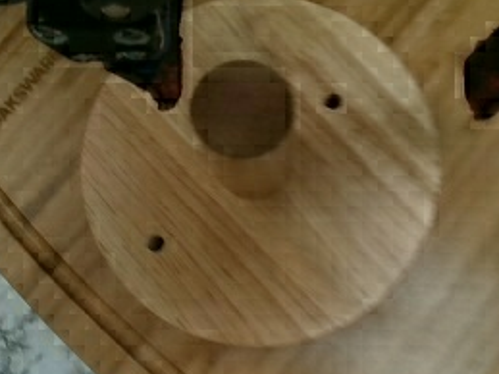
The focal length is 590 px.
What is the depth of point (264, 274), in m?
0.228
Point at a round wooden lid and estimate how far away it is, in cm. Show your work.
Position in the image: (261, 268)
Endpoints: (132, 290), (397, 57)
Size in the image = sqrt((397 - 132)^2 + (290 - 57)^2) = 353 px
Physical size ≈ 13.9 cm
Distance from the camera = focal length * physical size / size in the image = 590 * 13.9 / 353 = 23.2 cm
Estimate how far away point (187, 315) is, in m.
0.230
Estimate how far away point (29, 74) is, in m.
0.281
